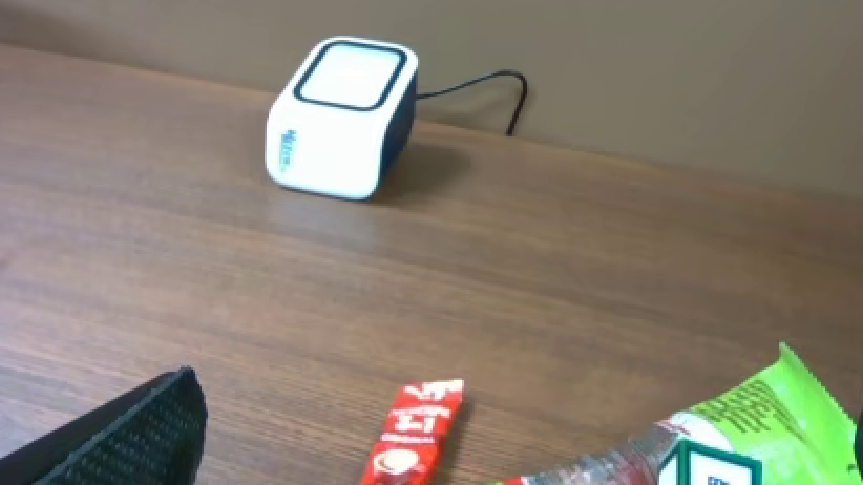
1. Relative to the hand, does the red stick packet @ 427,402 fall on the left or right? Return JSON.
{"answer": "left"}
2. Shift needed to aim at the green packet @ 773,420, excluding any forward motion (centimetres)? Return JSON. Use signs: + is right and up.
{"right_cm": 10.2, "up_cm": -15.0}
